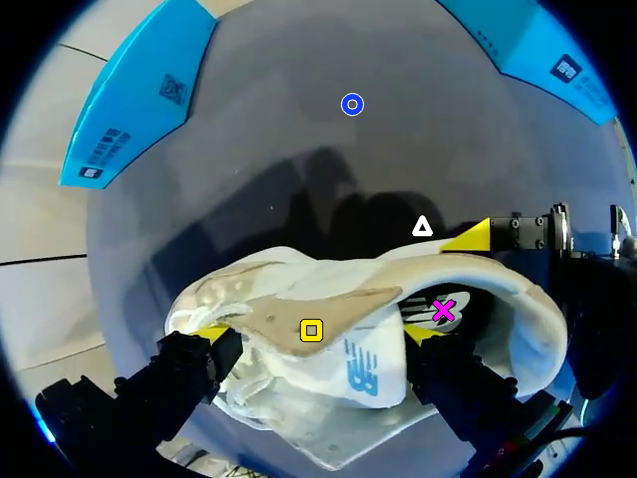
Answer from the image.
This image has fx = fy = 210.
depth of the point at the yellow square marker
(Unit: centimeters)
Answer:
approx. 6.5cm
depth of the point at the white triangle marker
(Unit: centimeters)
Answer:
approx. 15.0cm
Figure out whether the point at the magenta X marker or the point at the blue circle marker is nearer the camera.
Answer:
the point at the magenta X marker
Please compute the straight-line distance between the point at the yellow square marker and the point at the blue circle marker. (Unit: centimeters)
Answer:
approx. 18.2cm
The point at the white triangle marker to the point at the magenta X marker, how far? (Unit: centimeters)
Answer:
approx. 6.8cm
